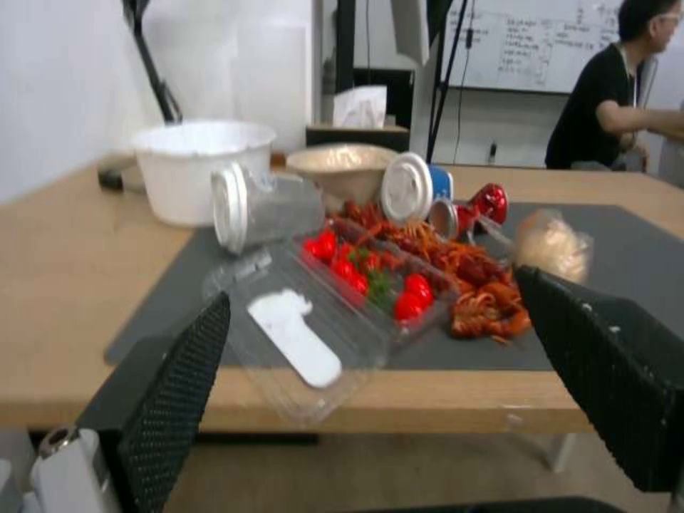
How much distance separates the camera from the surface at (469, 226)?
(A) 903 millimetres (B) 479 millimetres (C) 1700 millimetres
(B) 479 millimetres
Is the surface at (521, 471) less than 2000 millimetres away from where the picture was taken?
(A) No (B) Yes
(B) Yes
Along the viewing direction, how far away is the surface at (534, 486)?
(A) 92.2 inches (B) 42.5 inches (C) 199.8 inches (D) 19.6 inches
(B) 42.5 inches
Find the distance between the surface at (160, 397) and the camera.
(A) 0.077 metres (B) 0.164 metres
(A) 0.077 metres
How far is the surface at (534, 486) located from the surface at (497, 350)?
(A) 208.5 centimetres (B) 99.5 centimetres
(B) 99.5 centimetres
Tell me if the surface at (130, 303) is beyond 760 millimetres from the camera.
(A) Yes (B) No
(B) No
